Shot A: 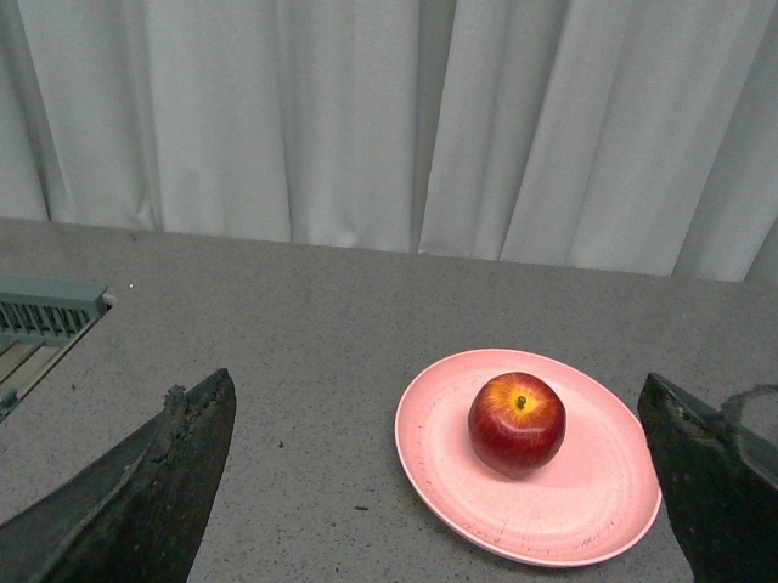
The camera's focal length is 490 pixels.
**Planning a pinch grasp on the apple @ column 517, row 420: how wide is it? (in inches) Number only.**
3.0

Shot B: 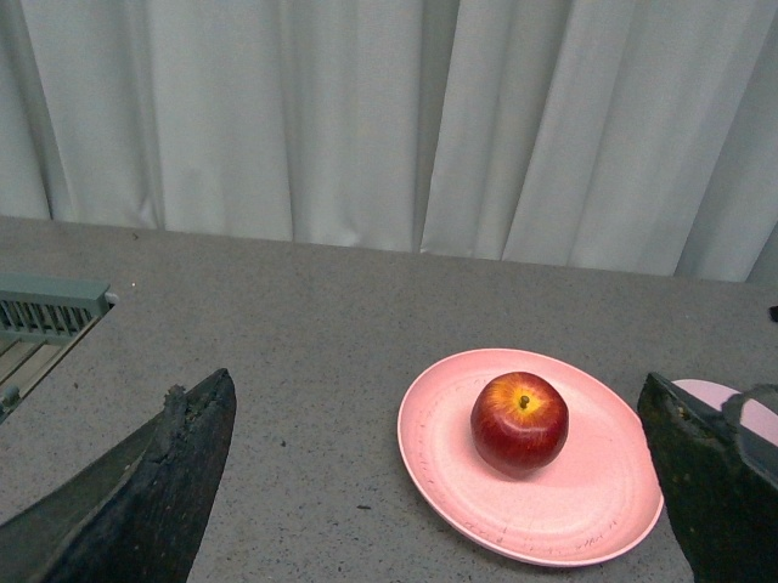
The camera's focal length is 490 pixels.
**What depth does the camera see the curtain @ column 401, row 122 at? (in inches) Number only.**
25.0

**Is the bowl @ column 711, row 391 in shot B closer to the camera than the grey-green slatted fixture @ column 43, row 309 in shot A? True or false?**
True

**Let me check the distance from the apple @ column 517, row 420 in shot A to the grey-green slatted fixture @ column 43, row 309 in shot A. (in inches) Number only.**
23.1

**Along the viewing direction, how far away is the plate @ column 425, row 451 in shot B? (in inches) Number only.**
16.7

